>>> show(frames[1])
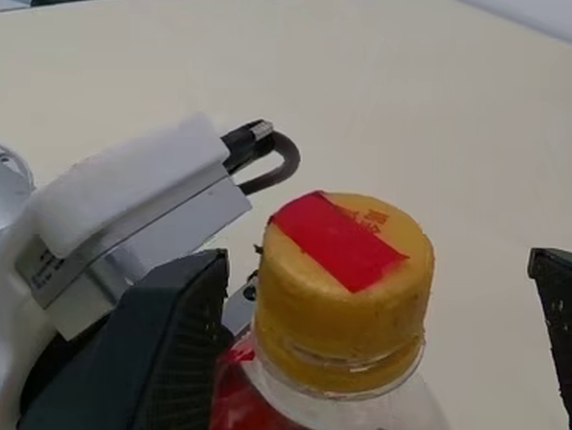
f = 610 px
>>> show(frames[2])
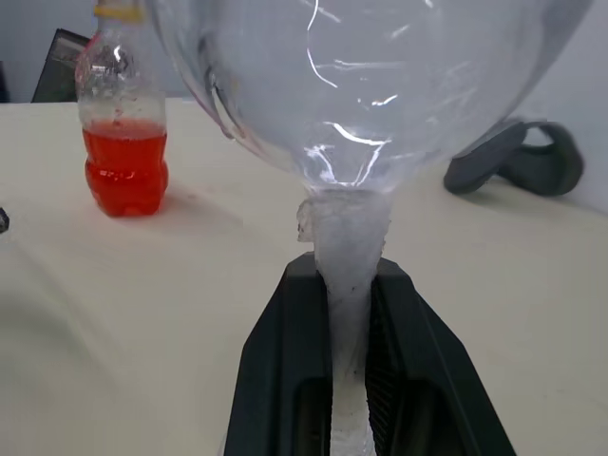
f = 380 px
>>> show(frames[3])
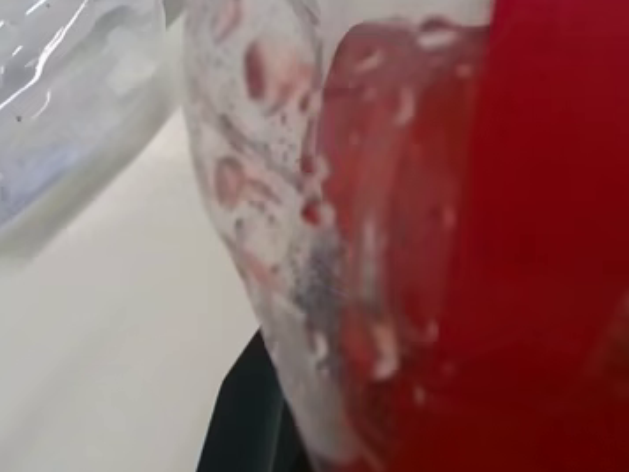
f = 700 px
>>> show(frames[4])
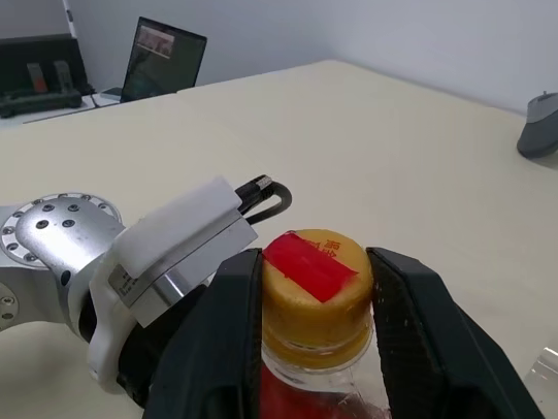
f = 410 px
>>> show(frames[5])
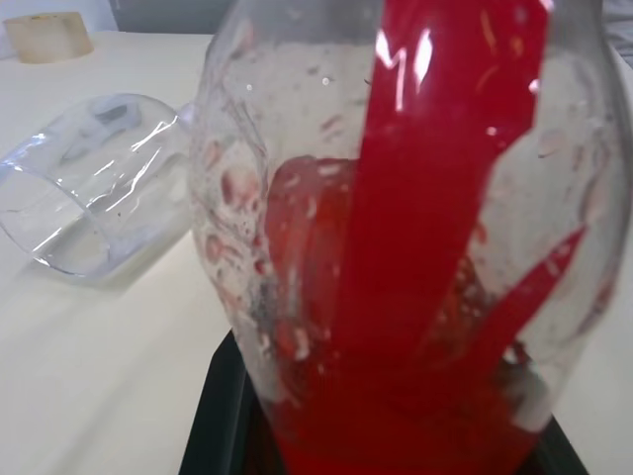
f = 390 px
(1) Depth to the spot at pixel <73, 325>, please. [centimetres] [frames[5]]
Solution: 16.7
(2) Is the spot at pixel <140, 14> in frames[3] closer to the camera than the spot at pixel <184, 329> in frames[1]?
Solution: nope
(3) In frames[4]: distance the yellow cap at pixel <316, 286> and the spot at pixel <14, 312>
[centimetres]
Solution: 19.4
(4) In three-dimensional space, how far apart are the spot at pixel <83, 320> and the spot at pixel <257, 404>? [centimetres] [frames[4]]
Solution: 15.4
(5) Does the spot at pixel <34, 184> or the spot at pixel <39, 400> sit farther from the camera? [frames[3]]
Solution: spot at pixel <34, 184>
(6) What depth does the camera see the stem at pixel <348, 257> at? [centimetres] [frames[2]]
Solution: 7.4
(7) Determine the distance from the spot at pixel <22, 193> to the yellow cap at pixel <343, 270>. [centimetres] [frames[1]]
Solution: 14.1
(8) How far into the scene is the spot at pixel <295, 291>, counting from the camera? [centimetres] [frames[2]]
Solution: 7.1
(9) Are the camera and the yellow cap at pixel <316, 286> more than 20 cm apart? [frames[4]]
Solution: nope
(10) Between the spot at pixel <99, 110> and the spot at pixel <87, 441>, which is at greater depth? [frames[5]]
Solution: spot at pixel <99, 110>
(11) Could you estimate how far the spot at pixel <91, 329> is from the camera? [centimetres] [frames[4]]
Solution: 19.1
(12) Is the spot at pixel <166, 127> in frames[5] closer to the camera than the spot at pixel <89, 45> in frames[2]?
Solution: yep
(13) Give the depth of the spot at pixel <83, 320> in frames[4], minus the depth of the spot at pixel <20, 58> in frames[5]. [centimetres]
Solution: -38.1
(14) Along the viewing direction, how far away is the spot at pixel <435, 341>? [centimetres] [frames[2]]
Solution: 6.5
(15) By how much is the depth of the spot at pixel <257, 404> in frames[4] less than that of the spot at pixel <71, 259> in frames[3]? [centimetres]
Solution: 12.2
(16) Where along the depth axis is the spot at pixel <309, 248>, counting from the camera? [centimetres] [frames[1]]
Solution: 9.6
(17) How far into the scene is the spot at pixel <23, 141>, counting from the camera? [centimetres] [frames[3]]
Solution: 18.1
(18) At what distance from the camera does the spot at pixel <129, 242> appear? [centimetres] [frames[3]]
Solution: 19.1
